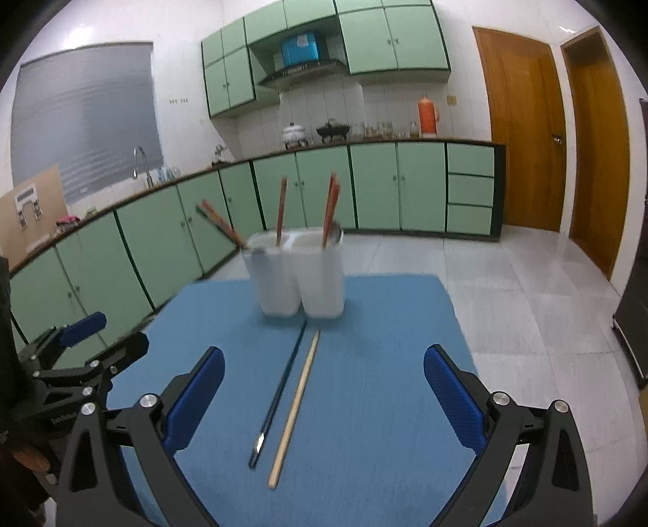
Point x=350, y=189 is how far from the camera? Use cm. I'd say 188.5 cm.
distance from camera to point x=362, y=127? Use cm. Roughly 169.4 cm.
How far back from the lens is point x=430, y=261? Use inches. Maybe 59.3 in.
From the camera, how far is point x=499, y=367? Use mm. It's roughly 732 mm from the lens.
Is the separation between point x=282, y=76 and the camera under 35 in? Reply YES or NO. NO.
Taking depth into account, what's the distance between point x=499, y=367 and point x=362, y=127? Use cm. Around 183.5 cm, point to point.
